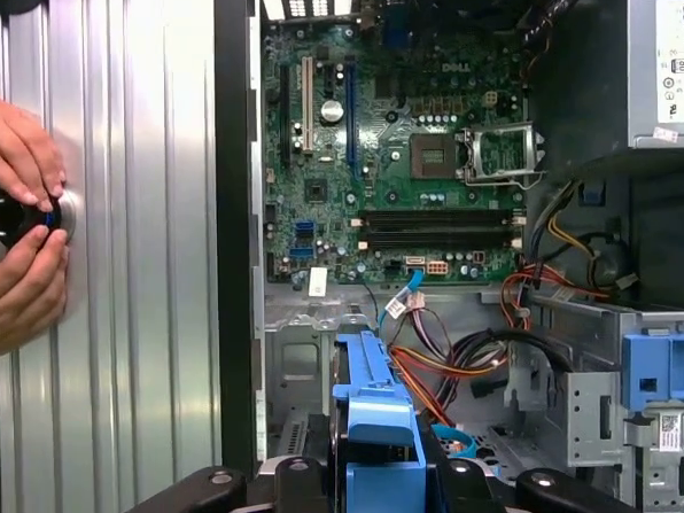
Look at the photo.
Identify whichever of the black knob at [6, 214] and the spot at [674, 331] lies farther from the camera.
The black knob at [6, 214], it's more distant.

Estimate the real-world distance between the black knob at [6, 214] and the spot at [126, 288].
12.0 centimetres

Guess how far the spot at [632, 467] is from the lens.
About 29.1 centimetres.

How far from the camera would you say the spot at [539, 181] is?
Approximately 43.3 centimetres.

